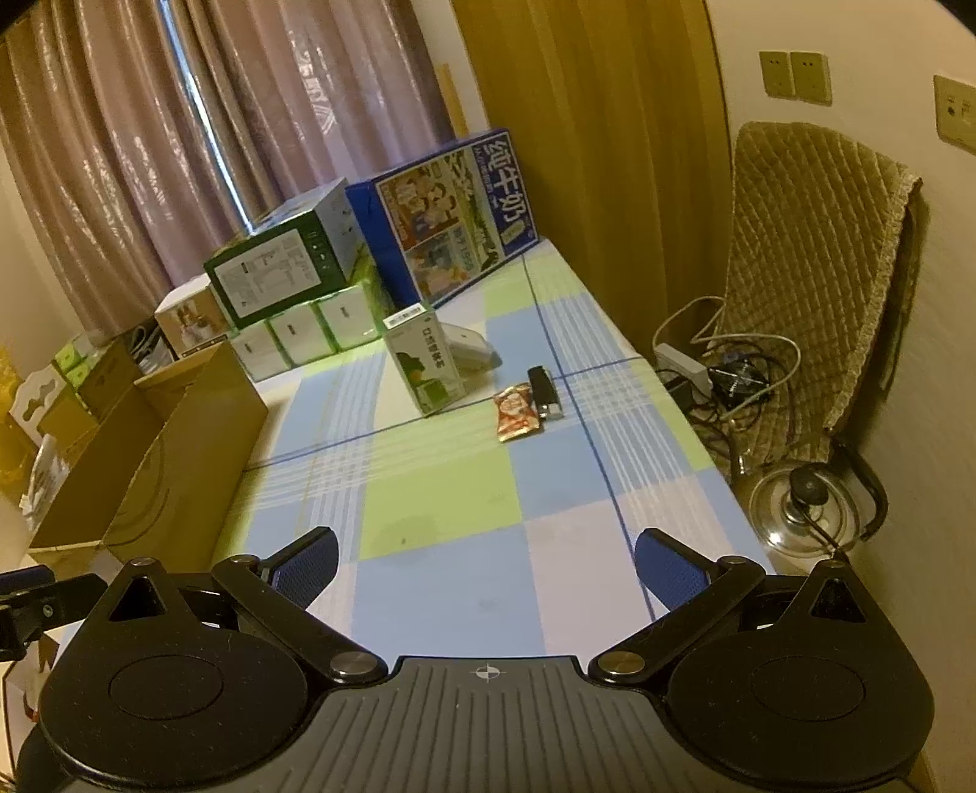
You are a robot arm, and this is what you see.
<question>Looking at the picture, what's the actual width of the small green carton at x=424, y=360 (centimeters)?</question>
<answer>5.6 cm</answer>
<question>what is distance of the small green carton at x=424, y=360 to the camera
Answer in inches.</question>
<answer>18.4 in</answer>
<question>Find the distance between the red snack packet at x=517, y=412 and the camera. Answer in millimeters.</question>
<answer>452 mm</answer>
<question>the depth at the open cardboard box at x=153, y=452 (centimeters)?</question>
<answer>37.3 cm</answer>
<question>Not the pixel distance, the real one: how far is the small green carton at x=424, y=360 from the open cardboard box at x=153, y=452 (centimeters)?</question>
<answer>30.3 cm</answer>
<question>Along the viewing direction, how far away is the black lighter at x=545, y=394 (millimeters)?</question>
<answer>468 mm</answer>
